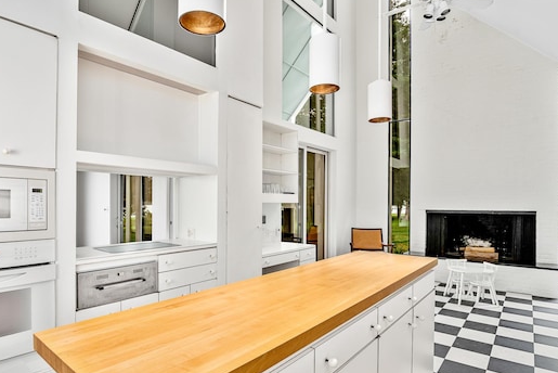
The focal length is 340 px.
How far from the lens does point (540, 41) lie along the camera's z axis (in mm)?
4099

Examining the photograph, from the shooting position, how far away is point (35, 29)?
2.01 metres

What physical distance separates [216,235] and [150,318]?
2032 millimetres

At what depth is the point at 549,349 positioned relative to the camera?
3076mm

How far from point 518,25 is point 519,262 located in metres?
3.32

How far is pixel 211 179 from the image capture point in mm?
3240

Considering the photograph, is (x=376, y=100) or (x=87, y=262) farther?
(x=376, y=100)

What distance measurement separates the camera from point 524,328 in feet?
11.9

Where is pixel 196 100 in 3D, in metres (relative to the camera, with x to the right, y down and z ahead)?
(-0.84, -0.86, 3.39)

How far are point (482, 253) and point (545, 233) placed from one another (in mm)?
921

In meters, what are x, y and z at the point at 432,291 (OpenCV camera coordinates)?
(1.09, 0.75, 2.42)

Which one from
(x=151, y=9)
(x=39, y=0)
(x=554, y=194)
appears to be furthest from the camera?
(x=554, y=194)

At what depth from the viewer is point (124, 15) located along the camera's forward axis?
265 centimetres

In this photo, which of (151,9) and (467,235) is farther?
(467,235)

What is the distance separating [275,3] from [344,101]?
7.62 ft

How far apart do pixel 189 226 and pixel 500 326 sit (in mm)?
3443

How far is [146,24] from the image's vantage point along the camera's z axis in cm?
282

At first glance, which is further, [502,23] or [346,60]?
[346,60]

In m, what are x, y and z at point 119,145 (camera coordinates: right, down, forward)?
(-1.35, -0.34, 2.79)

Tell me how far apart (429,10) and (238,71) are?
2104mm

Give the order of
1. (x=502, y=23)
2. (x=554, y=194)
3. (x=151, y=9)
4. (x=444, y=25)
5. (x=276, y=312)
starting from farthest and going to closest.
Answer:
(x=444, y=25) → (x=554, y=194) → (x=502, y=23) → (x=151, y=9) → (x=276, y=312)

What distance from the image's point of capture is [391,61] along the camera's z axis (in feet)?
21.4

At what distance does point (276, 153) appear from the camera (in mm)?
4844
